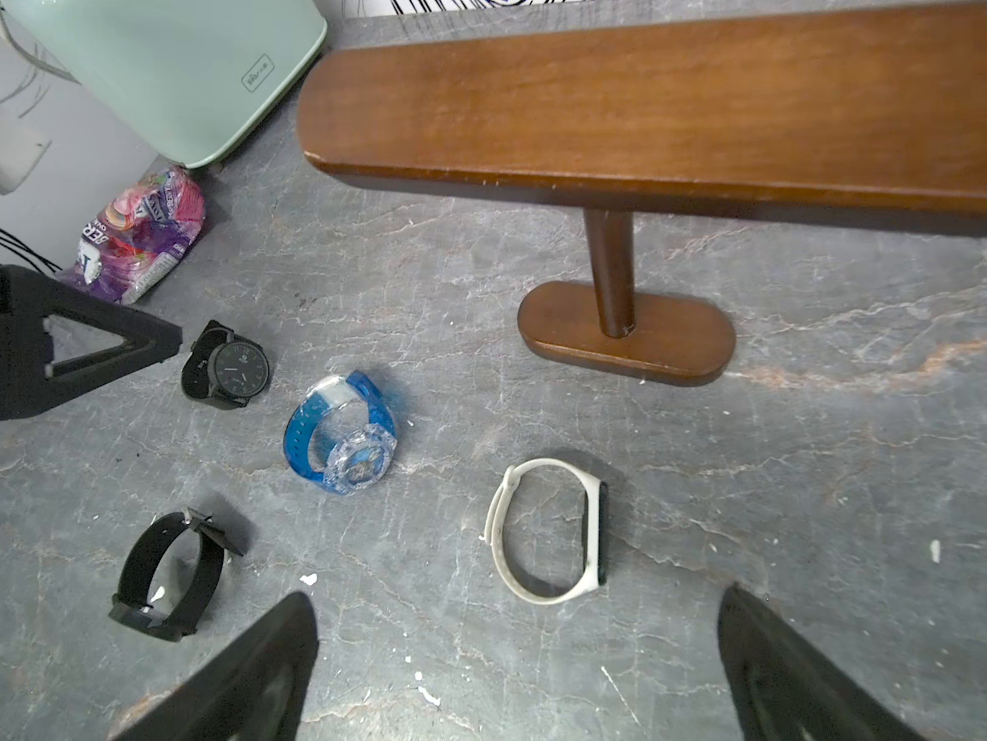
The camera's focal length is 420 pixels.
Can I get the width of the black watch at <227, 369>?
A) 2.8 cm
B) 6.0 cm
B
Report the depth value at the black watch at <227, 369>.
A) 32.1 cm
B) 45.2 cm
A
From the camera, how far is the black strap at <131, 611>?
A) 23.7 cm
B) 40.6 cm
A
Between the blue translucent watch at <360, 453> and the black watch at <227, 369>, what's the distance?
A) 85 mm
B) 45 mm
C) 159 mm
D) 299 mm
C
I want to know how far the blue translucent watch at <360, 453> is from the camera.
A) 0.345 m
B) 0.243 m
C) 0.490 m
B
